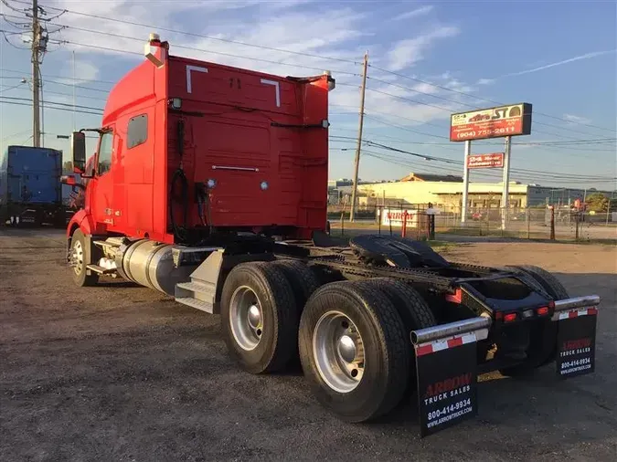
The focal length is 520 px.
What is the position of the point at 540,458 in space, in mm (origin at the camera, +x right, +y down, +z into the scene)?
(1540, 1513, 3432)

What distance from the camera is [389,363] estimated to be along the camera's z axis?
355cm

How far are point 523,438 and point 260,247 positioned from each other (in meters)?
4.04

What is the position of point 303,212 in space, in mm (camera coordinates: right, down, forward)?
(-68, -277, 7656)

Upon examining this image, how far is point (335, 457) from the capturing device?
3395mm

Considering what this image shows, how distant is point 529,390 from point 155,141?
16.6 ft

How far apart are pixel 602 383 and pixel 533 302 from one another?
163cm

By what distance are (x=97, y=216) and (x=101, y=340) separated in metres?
3.63

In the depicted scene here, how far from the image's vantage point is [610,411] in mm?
4258

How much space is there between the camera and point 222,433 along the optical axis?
3.73 meters

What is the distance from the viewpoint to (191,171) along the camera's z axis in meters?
6.60

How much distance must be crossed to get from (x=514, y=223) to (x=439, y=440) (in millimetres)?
39455

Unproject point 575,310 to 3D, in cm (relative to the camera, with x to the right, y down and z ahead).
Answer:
(226, 68, 437)

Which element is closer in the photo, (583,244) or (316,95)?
(316,95)

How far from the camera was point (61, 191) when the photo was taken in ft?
88.5

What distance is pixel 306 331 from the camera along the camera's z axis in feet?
14.4

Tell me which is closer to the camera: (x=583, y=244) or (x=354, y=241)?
(x=354, y=241)

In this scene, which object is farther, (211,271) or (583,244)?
(583,244)

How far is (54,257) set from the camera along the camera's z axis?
1383cm

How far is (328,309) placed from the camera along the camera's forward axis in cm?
414

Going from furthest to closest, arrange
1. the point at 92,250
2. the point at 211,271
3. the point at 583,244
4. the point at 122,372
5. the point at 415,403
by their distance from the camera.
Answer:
1. the point at 583,244
2. the point at 92,250
3. the point at 211,271
4. the point at 122,372
5. the point at 415,403

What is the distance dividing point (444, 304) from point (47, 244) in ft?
54.5

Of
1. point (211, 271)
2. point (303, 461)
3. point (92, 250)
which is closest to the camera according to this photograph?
point (303, 461)
